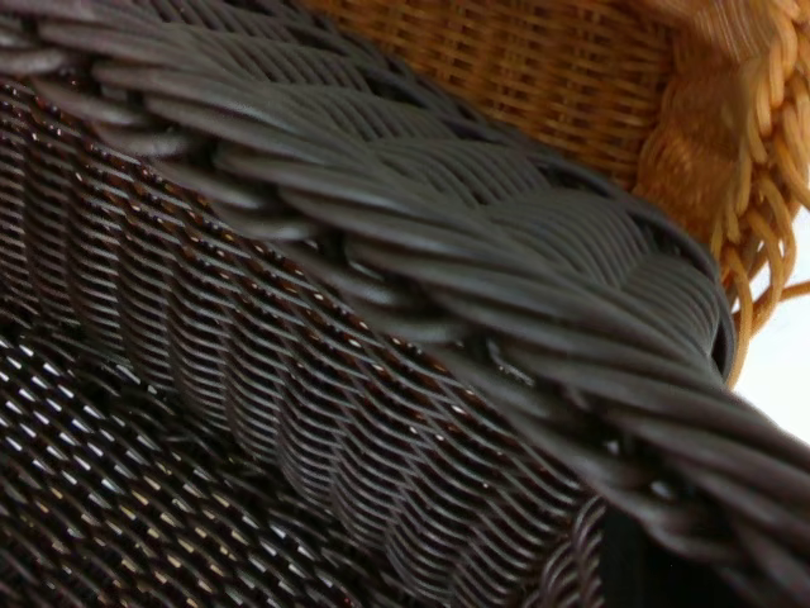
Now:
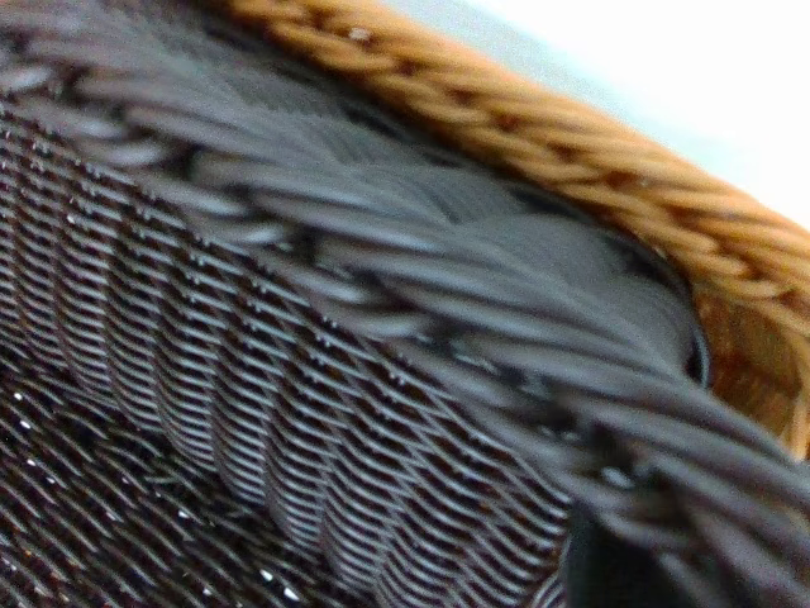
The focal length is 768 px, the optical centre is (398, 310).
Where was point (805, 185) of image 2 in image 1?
out of view
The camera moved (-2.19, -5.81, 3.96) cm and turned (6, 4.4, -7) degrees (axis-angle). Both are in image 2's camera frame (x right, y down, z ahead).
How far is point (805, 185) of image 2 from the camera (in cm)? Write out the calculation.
Match in image 1: out of view, so can't triangulate
Depth ≈ 21.7 cm
